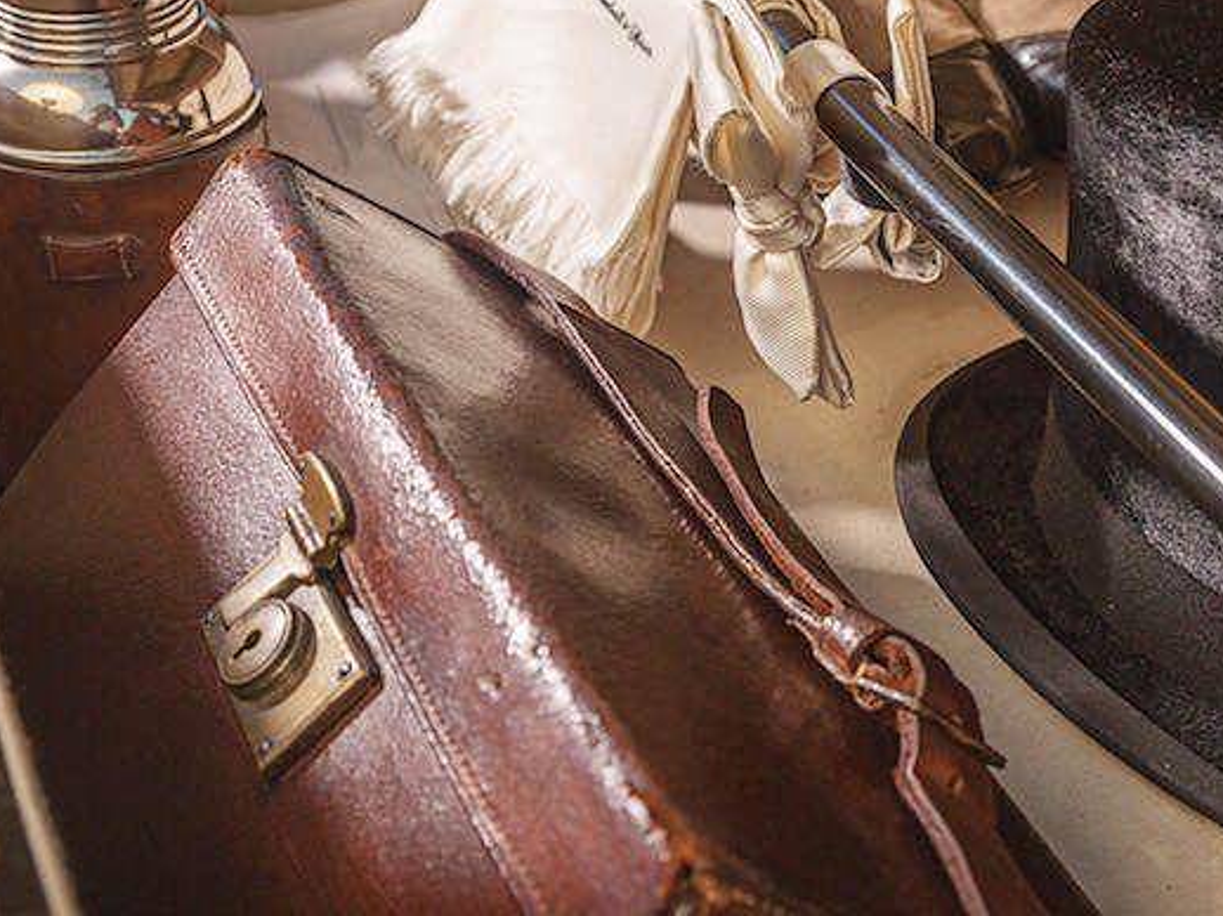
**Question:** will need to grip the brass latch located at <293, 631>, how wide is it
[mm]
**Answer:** 44 mm

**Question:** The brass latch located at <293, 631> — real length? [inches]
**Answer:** 3.6 in

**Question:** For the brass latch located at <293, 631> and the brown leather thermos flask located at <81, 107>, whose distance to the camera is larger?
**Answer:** the brown leather thermos flask

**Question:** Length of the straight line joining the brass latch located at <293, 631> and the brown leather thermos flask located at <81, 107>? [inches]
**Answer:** 9.8 in

